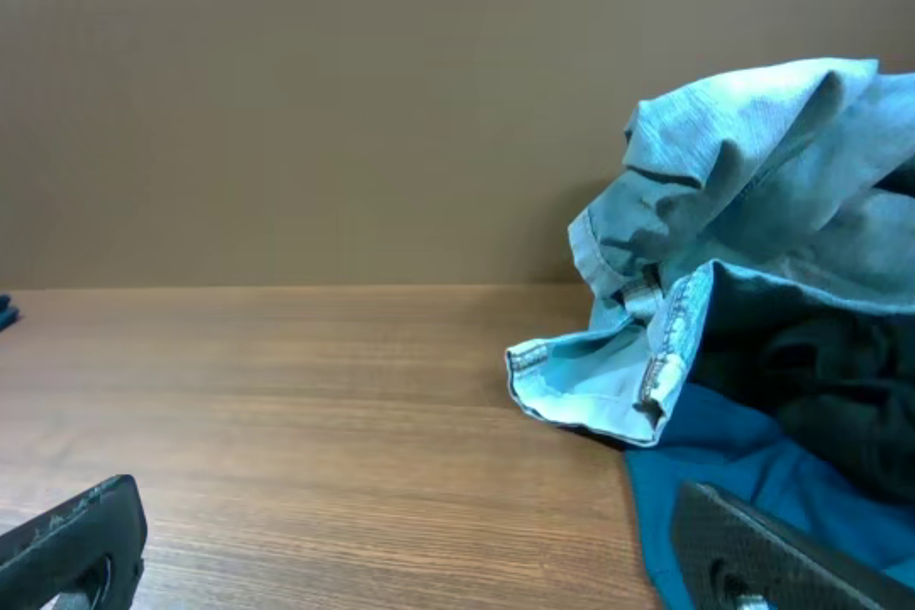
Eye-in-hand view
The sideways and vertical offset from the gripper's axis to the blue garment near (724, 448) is 0.179 m to the right and 0.142 m down.
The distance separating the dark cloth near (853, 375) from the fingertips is 0.326 m.
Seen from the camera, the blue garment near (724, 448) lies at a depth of 0.324 m.
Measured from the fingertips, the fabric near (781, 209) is 0.393 m away.
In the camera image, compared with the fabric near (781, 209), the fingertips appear lower.
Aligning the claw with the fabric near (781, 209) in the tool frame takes 0.249 m to the right and 0.027 m down.
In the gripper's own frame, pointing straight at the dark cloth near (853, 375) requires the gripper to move down.
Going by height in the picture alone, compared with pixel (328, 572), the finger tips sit higher.
